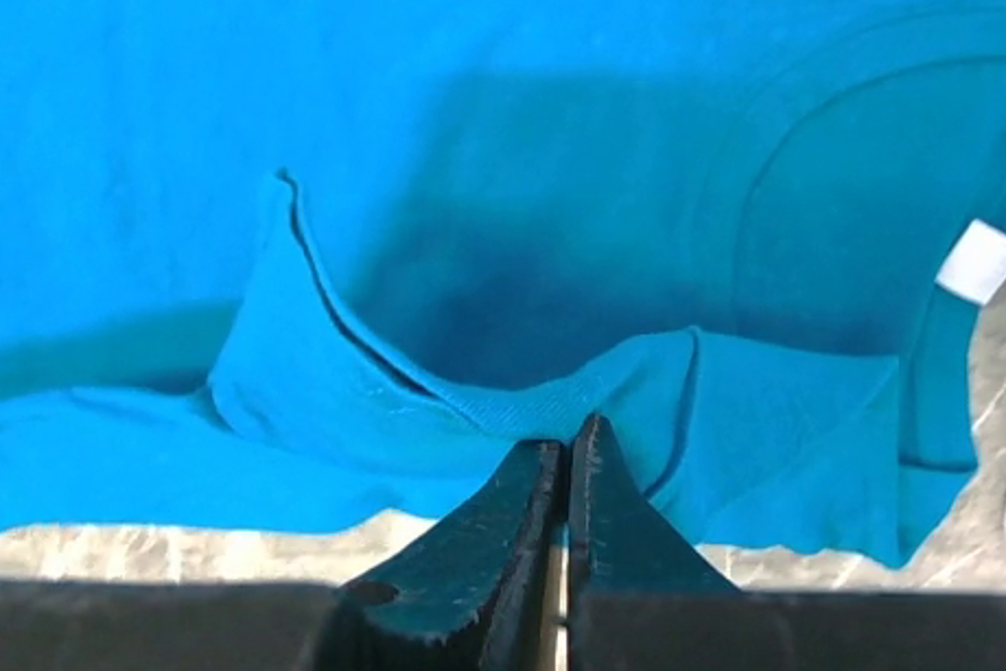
1. how far away is the cloth at column 639, row 103 from the small white label at column 985, row 256
(in cm) Number only.
13.4
2. will need to grip the small white label at column 985, row 256, how wide is it
(in cm) Number only.
2.1
3. please estimate depth for the small white label at column 985, row 256
(in cm) Number only.
30.4
